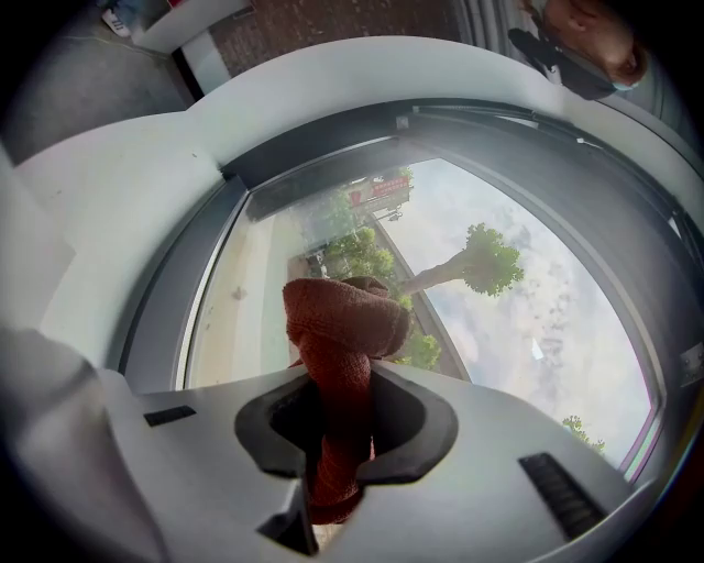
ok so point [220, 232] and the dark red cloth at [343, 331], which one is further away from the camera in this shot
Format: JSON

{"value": "point [220, 232]"}

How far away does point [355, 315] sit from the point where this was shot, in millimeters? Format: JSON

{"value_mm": 82}

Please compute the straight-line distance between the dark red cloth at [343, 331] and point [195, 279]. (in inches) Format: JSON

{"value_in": 12.0}

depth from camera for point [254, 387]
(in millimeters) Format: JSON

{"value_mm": 61}

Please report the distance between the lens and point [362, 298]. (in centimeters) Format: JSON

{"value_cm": 8.7}

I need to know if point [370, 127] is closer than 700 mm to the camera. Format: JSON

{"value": true}

